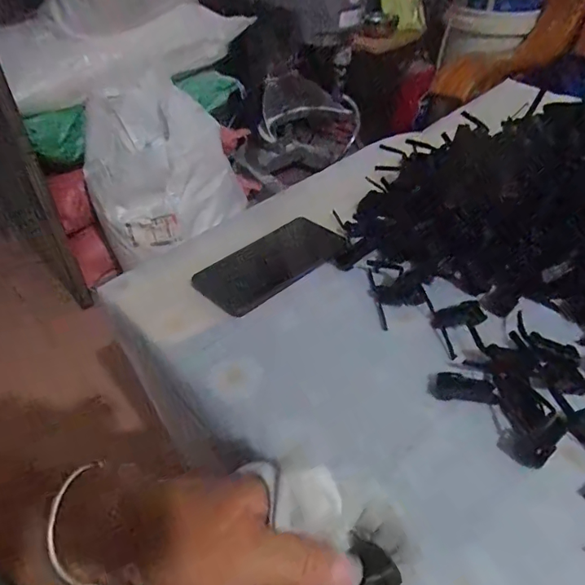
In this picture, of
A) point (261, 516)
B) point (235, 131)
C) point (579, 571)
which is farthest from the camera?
point (235, 131)

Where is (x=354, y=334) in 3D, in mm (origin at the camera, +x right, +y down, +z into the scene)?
(57, 38, 420)

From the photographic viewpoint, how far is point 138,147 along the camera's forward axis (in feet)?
3.26

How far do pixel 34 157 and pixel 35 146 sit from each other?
4.1 cm

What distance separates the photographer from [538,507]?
0.31 meters

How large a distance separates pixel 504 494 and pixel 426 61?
1459 millimetres

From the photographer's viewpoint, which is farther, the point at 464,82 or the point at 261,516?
the point at 464,82

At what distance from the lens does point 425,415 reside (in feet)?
1.20

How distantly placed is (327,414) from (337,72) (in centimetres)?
126.2

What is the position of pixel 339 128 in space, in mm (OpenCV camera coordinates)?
(165, -579, 1626)

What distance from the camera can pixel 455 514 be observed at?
30.7cm

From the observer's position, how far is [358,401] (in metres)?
0.37

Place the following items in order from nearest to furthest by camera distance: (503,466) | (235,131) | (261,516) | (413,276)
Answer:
(261,516), (503,466), (413,276), (235,131)

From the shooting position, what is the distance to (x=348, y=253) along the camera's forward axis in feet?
1.65

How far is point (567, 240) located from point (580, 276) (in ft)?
0.12

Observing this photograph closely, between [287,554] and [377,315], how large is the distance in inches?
10.83

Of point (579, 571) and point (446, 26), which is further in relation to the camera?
point (446, 26)

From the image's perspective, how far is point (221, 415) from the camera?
14.24 inches

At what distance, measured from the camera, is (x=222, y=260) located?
49.5cm

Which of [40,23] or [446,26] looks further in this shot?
[446,26]

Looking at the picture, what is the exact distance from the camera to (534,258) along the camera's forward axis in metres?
0.45

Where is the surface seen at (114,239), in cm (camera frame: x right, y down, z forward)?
(-39.4, -11.6, 101.9)

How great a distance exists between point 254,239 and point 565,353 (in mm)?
324
